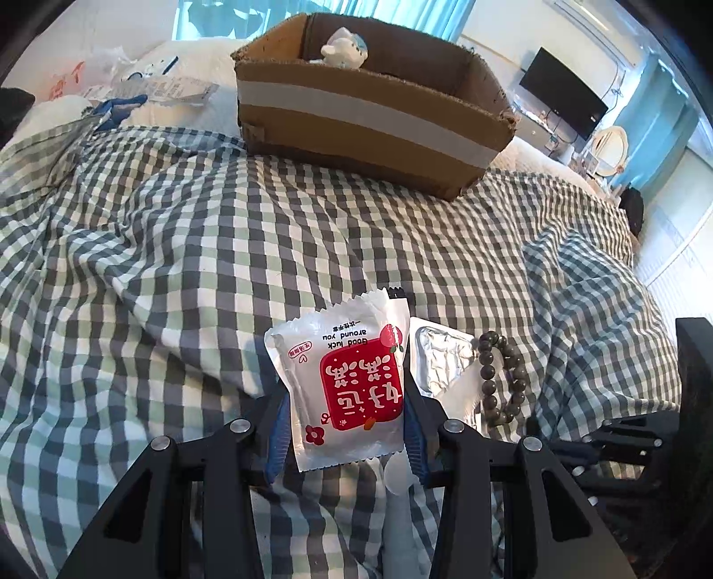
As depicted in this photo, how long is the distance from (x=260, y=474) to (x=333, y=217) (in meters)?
0.194

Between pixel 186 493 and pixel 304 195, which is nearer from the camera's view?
pixel 186 493

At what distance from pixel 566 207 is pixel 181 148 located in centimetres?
55.8

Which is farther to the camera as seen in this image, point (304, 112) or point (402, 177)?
point (402, 177)

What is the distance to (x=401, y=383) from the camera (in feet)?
0.323

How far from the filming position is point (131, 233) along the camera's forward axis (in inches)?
5.61

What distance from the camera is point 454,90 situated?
29.9cm

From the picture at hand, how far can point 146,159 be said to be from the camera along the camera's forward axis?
0.190 meters

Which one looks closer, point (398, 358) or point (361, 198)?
point (398, 358)

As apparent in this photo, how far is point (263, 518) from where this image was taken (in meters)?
0.081

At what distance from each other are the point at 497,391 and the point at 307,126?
286 mm

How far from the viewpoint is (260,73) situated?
16.2cm

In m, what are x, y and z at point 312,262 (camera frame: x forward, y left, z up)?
(0.167, 0.021, 0.024)

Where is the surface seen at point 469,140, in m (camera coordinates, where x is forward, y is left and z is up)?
(0.203, -0.114, 0.150)

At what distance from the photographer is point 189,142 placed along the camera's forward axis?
0.231 meters

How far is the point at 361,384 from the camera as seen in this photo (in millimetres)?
98

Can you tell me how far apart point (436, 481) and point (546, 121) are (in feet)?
7.812
